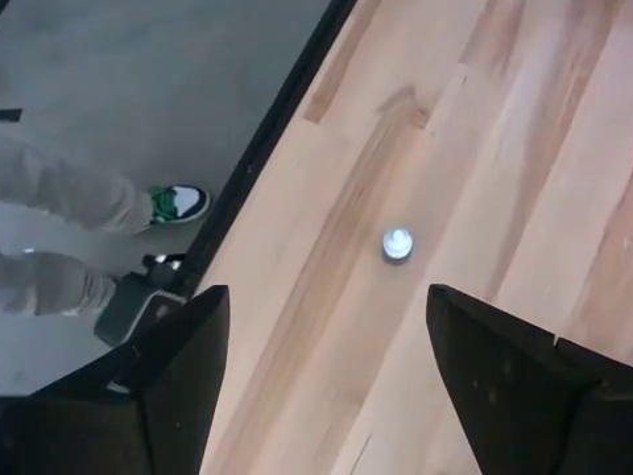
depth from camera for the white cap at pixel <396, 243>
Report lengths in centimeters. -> 26.3
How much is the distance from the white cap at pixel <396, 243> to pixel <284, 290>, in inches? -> 3.5
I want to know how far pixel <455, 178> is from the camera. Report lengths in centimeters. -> 30.7
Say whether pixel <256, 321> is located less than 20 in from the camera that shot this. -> Yes
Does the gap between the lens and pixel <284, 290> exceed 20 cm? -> Yes
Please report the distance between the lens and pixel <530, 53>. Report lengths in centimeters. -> 32.4
